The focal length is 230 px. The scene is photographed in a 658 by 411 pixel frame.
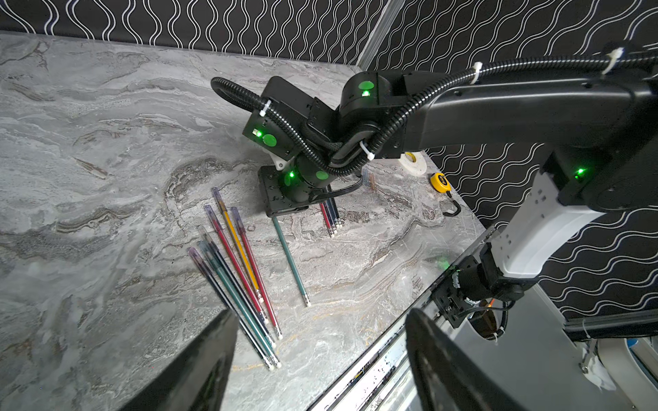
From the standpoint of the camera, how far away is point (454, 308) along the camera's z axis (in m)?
0.469

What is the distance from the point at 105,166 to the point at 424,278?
60.1 cm

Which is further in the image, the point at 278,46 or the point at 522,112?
the point at 278,46

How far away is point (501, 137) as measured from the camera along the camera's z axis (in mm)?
217

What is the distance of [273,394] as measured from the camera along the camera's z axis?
29.1cm

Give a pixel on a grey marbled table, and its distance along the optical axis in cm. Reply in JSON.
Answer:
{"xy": [88, 141], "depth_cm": 35.6}

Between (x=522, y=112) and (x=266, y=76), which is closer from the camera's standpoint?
(x=522, y=112)

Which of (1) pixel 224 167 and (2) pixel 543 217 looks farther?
(1) pixel 224 167

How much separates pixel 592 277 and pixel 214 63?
1.058 meters

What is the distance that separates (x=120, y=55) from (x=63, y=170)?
0.278 m

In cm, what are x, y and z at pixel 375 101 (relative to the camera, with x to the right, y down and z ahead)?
(4.9, -8.3, 21.7)

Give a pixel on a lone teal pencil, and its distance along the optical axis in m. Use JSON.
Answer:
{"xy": [291, 263], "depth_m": 0.386}

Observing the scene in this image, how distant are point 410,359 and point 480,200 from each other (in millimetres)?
779

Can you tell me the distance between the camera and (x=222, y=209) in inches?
15.15

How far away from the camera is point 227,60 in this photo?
1.969ft

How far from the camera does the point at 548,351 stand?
524 millimetres

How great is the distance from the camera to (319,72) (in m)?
0.768

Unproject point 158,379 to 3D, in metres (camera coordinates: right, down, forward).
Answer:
(-0.045, 0.048, 0.063)

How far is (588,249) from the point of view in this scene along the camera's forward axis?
561mm
